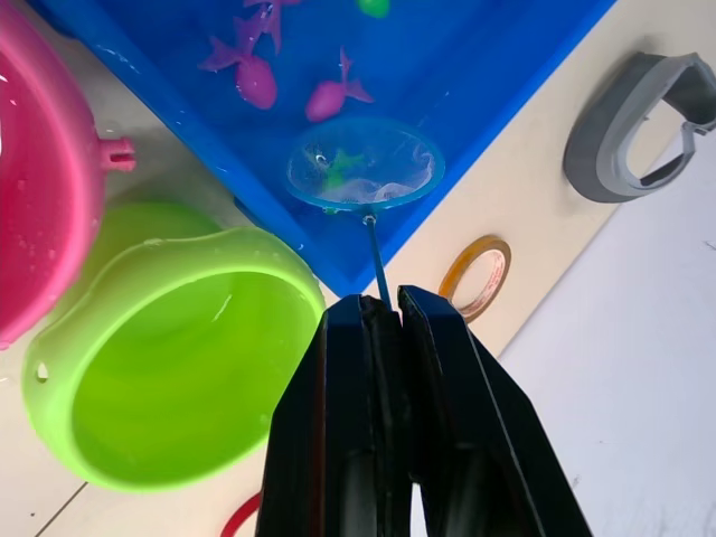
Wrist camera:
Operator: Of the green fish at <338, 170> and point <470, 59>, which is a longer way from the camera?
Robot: point <470, 59>
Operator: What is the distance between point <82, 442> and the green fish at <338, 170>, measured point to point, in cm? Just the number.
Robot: 14.0
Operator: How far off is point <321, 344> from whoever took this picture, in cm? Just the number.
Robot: 7.2
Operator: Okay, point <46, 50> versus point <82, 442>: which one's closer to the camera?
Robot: point <46, 50>
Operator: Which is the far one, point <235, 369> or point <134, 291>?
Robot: point <235, 369>
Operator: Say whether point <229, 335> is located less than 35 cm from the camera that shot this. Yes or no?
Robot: yes
